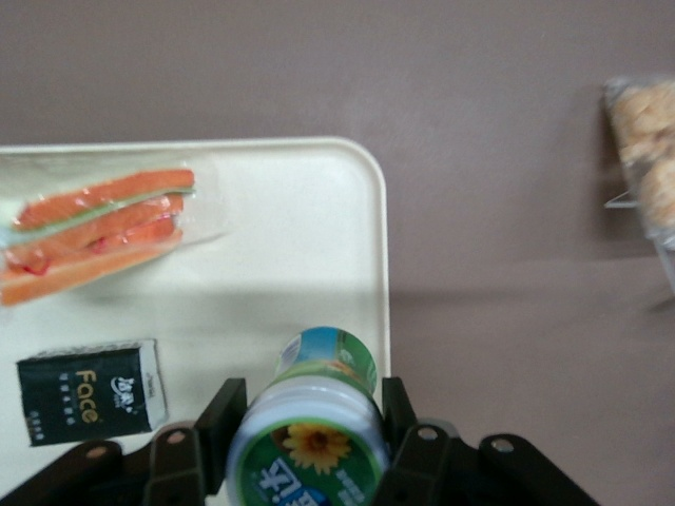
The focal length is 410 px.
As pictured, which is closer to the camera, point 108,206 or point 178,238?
point 108,206

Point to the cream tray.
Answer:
[306,242]

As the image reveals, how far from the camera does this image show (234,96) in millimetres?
257

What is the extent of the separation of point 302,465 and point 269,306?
0.149 m

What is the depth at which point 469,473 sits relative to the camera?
0.317 feet

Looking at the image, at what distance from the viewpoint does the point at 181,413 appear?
0.269 metres

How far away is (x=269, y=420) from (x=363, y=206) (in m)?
0.166

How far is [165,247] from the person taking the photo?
242mm

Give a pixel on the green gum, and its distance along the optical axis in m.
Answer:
(316, 422), 0.123 m

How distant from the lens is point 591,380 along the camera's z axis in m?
0.283

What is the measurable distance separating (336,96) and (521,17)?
0.429 ft

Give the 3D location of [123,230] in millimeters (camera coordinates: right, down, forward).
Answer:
(-114, -12, 210)

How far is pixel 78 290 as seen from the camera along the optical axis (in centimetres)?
26.0

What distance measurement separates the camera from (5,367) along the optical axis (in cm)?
26.2

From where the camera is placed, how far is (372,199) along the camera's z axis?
0.865ft

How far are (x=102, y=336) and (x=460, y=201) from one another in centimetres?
25.1

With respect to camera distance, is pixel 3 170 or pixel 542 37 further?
pixel 542 37

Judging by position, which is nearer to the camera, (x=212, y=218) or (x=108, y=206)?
(x=108, y=206)

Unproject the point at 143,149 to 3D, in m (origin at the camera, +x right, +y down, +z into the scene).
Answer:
(-0.123, -0.065, 0.251)
